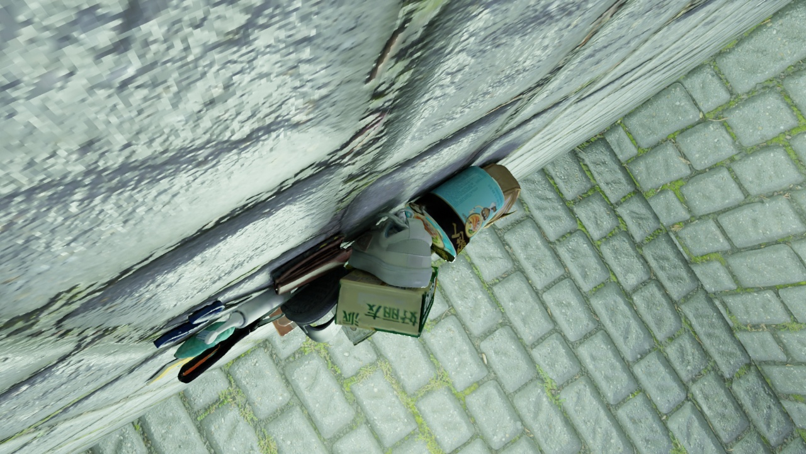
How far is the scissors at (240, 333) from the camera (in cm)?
86.5
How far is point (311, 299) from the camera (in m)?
0.866
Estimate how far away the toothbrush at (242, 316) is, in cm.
73.5
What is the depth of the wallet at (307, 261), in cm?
73.9
